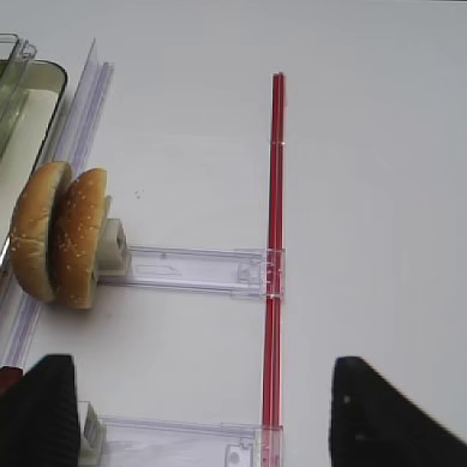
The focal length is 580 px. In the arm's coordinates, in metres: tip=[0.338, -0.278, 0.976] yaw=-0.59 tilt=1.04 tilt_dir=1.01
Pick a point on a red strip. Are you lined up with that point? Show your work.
Red strip: at (274, 282)
Going straight down, the gripper lands: below the image
Gap right in the image ≈ 0.040 m
Gap up in the image ≈ 0.178 m
Image right, in the arm's axes = (cos(yaw), sin(yaw)) = (cos(-0.59), sin(-0.59)) = (0.831, -0.556)
Image up, in the arm's axes = (-sin(yaw), cos(yaw)) = (0.556, 0.831)
Move = gap right × image right + gap up × image up = 0.040 × (0.831, -0.556) + 0.178 × (0.556, 0.831) = (0.132, 0.126) m
Target = tip + move = (0.338, -0.278) + (0.132, 0.126) = (0.470, -0.152) m
Distance to move = √(0.132² + 0.126²) = 0.182 m
Lined up (within 0.02 m)? 0.182 ≥ 0.02, so no
